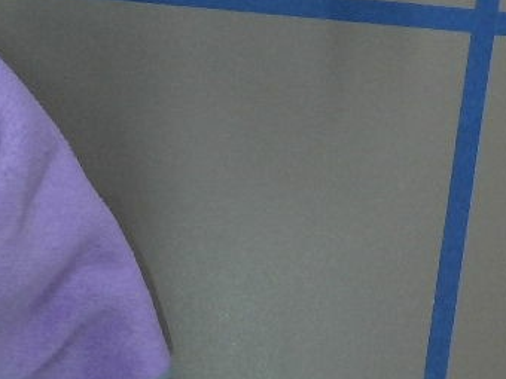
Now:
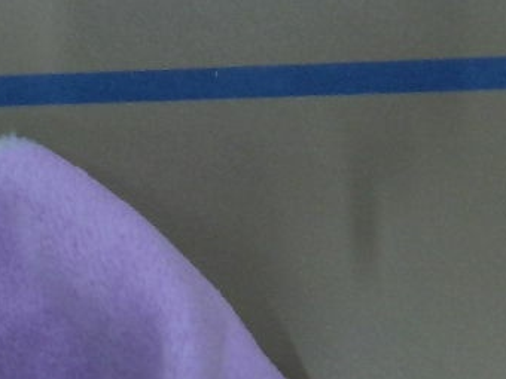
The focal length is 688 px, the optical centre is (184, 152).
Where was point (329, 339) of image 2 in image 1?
[140, 181]
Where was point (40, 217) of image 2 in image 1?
out of view
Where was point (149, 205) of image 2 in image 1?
[21, 69]
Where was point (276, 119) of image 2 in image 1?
[120, 17]
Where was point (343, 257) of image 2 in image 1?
[156, 123]
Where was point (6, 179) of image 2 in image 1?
out of view
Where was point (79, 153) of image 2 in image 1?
out of view
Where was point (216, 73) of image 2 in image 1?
out of view
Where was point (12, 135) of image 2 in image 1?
out of view
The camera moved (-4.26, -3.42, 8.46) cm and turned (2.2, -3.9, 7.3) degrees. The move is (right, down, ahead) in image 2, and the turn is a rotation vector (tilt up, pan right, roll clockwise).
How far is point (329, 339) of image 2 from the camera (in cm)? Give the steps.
In image 1: (140, 181)
Lens distortion: small
With the camera's turn undone = (140, 181) rotated by (-2.2, 3.9, -7.3) degrees = (192, 210)
Shift in x = 192 - 329 = -137 px
Pixels from centre = 192 - 184 = 8 px
Depth = (focal length × move right - pixels from centre × move ahead) / shift = (688 × (-4.26) - 8 × 8.46) / (-137) = (-2930.88 - 67.68) / (-137) = -2998.56 / (-137) = 21.9 cm
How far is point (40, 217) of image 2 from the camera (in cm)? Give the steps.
In image 1: out of view, so can't triangulate
Estimated depth ≈ 19.9 cm
